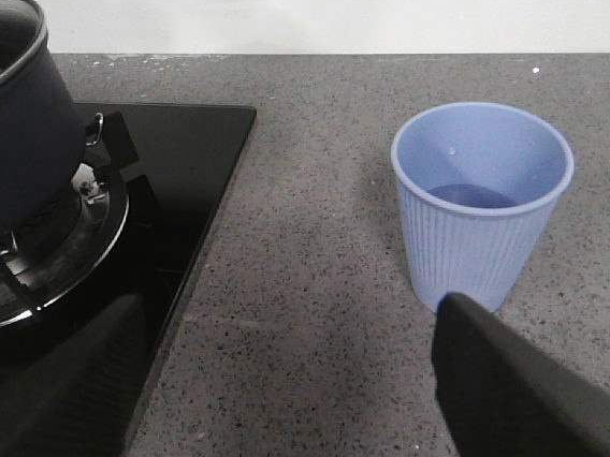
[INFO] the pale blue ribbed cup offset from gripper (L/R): 0.100 m right
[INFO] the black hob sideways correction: 0.038 m left
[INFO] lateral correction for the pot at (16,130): 0.151 m left
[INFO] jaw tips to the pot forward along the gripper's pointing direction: 0.181 m
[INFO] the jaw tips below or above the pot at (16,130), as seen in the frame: below
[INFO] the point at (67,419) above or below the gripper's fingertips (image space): below
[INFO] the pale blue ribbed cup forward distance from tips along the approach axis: 0.174 m
